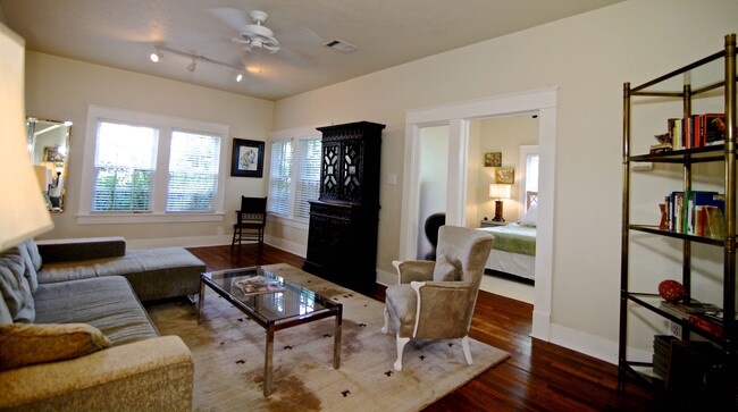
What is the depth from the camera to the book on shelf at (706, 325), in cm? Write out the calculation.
Edges: (689, 316), (723, 332)
Physical size across the line of sight ≈ 19.3 cm
Apparent size = √((723 - 689)² + (332 - 316)²) = 38 px
Focal length ≈ 340 px
Distance from the camera = focal length · physical size / apparent size = 340 · 19.3 / 38 = 172.7 cm
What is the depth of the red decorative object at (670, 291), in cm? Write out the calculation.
Edges: (658, 291), (685, 291)
Physical size across the line of sight ≈ 17.4 cm
Apparent size = 685 - 658 = 27 px
Distance from the camera = focal length · physical size / apparent size = 340 · 17.4 / 27 = 219.1 cm
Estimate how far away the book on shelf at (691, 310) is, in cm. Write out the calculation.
Edges: (660, 309), (721, 310)
Physical size across the line of sight ≈ 36.5 cm
Apparent size = √((721 - 660)² + (310 - 309)²) = 61 px
Distance from the camera = focal length · physical size / apparent size = 340 · 36.5 / 61 = 203.4 cm
